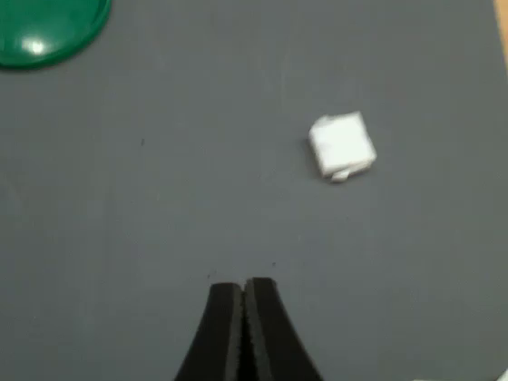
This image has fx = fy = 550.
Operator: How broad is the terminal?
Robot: 2.6 cm
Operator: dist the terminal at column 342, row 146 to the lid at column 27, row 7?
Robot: 17.9 cm
